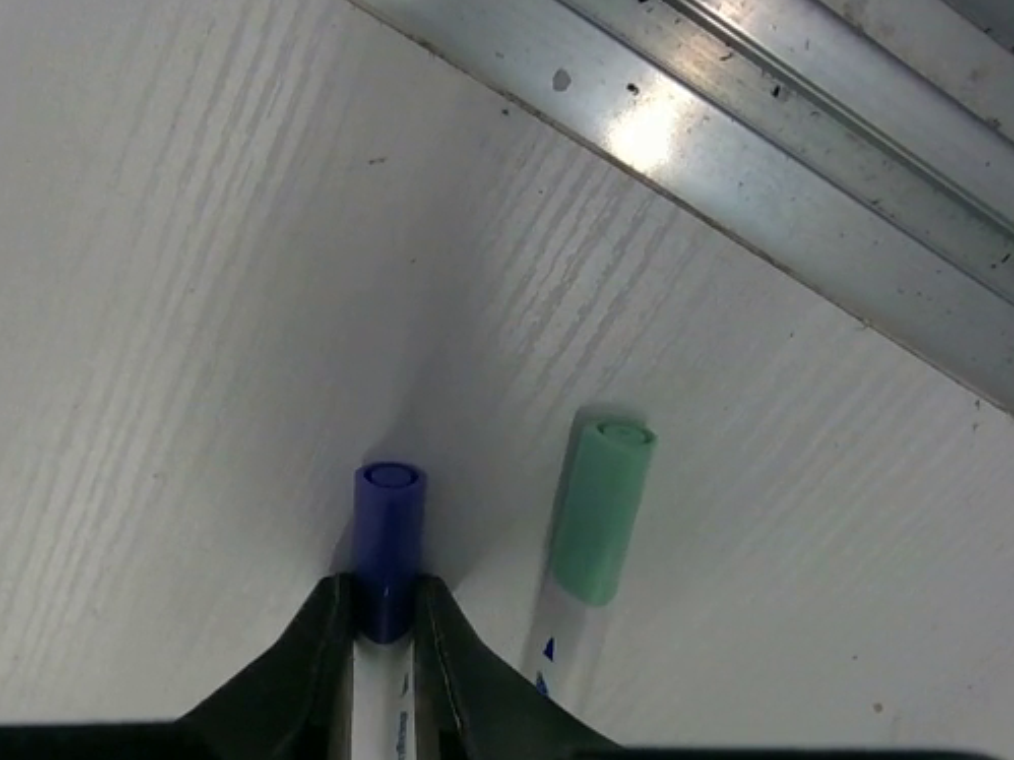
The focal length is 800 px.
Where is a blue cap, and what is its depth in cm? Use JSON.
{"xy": [389, 486], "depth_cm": 13.3}
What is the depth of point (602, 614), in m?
0.15
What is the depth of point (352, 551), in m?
0.14
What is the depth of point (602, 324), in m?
0.13
